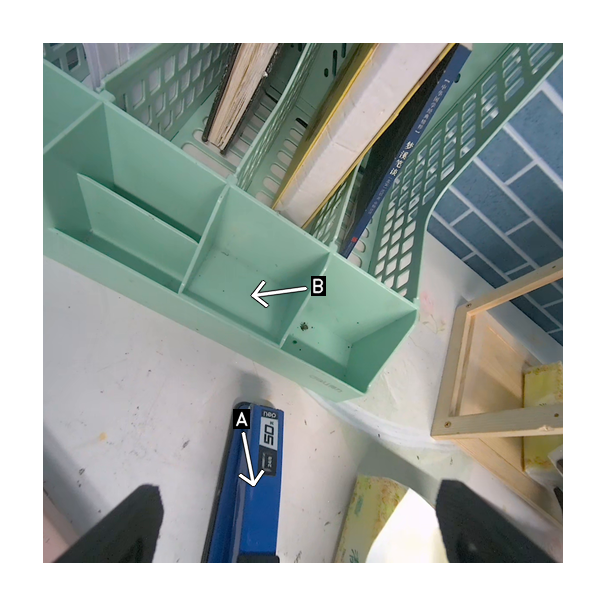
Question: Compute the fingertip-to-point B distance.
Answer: approximately 163 millimetres

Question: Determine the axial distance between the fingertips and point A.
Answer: approximately 55 millimetres

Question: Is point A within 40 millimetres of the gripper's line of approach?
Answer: no

